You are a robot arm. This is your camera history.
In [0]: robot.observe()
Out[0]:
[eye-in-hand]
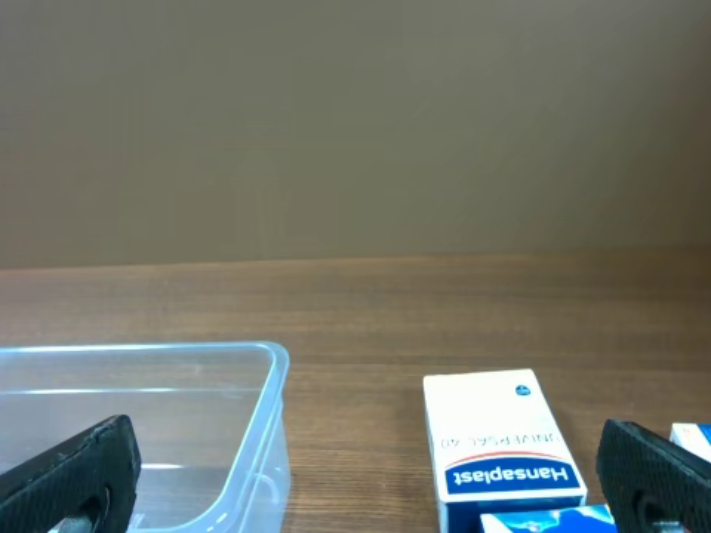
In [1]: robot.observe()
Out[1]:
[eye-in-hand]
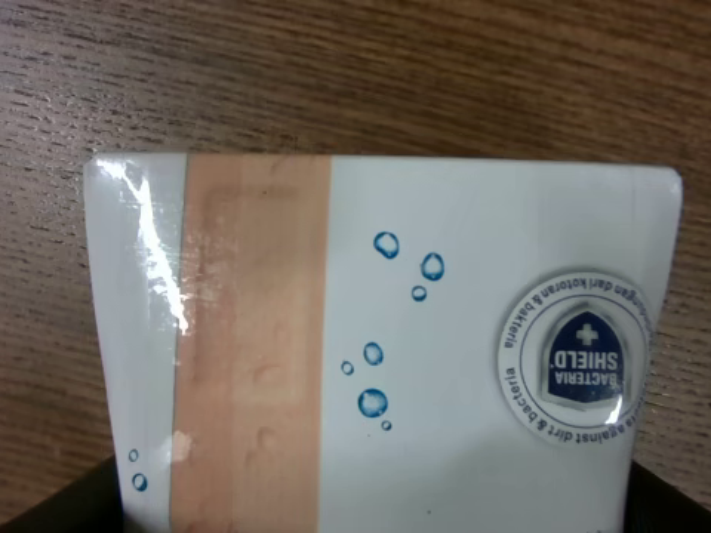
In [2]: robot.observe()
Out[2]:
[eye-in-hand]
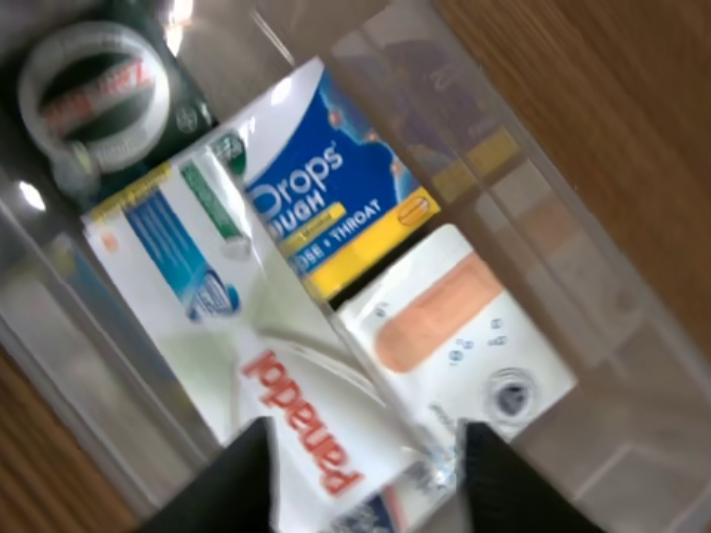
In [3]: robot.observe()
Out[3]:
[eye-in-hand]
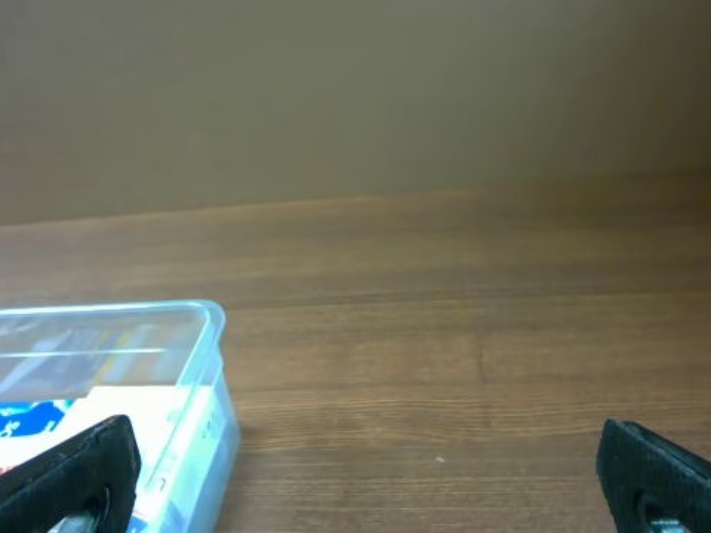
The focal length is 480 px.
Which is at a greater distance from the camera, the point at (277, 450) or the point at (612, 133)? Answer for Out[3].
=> the point at (612, 133)
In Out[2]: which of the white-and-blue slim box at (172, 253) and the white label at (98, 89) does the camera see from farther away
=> the white label
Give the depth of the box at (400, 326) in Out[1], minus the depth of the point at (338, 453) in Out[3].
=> -24.0 cm
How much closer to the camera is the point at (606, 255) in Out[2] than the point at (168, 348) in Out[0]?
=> 6.6 cm
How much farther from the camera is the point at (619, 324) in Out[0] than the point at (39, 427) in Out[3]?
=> 14.0 cm
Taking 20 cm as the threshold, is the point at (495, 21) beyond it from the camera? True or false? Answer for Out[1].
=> false
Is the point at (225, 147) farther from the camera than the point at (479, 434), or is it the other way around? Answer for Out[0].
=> the point at (225, 147)
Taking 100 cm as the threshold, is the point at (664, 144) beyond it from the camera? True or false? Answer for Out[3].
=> false
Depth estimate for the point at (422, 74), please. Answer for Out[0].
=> 53.2 cm
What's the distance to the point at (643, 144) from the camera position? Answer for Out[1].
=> 9.8 cm
